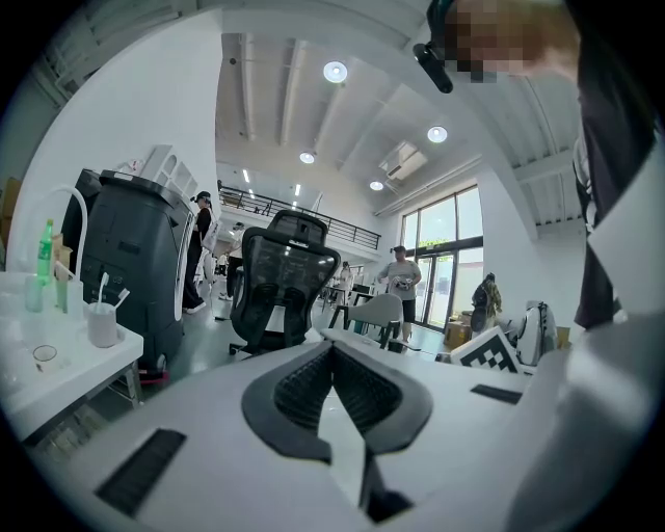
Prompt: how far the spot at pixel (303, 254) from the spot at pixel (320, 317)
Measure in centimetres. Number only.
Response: 297.0

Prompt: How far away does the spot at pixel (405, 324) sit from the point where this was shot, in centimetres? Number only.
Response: 227.1

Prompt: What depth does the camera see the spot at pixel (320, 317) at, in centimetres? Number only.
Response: 349.3

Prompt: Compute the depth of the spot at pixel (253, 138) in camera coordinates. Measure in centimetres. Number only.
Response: 496.7

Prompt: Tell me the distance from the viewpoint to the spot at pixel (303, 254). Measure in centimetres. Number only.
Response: 79.5

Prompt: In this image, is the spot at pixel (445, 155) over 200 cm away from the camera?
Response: yes

